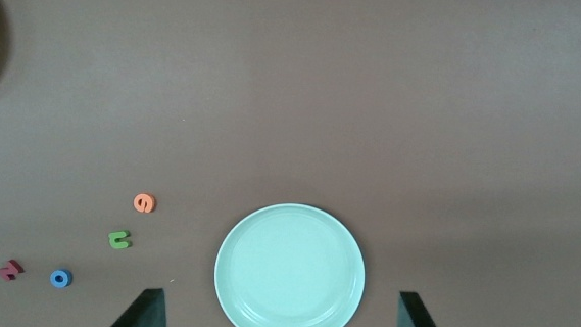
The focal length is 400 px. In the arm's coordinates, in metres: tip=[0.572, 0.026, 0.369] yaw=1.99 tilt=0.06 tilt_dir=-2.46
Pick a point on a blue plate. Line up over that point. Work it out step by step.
Blue plate: at (289, 265)
Spot straight below the gripper: (304, 184)
Gap right in the picture ≈ -0.021 m
Gap up in the picture ≈ -0.109 m
Picture right, in the arm's axes = (cos(yaw), sin(yaw)) = (cos(1.99), sin(1.99)) = (-0.407, 0.913)
Picture up, in the arm's axes = (-sin(yaw), cos(yaw)) = (-0.913, -0.407)
Move = gap right × picture right + gap up × picture up = -0.021 × (-0.407, 0.913) + (-0.109) × (-0.913, -0.407) = (0.108, 0.025) m
Target = tip + move = (0.572, 0.026) + (0.108, 0.025) = (0.680, 0.051) m
Length of the move = √(0.108² + 0.025²) = 0.111 m
Lined up already (within 0.02 m)? 0.111 ≥ 0.02, so no
